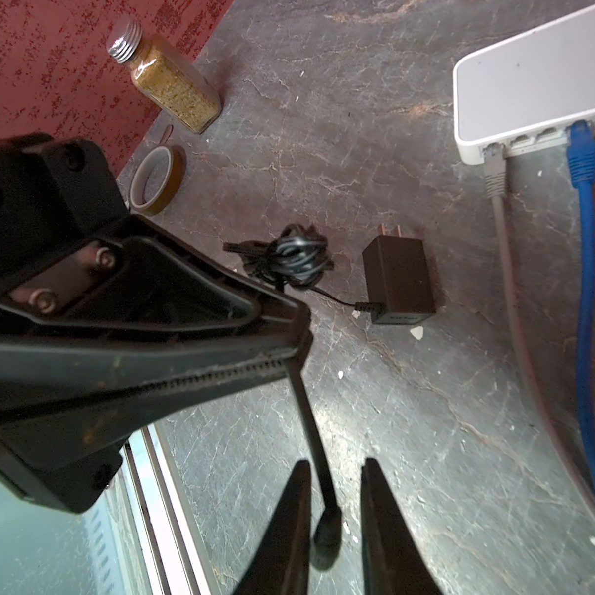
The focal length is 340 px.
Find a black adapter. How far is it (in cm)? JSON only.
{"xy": [393, 255], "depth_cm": 22.0}
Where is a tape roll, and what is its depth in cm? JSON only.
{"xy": [162, 153], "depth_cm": 43.8}
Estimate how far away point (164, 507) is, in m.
0.297
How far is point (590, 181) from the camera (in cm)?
18.6
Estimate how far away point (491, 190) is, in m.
0.209
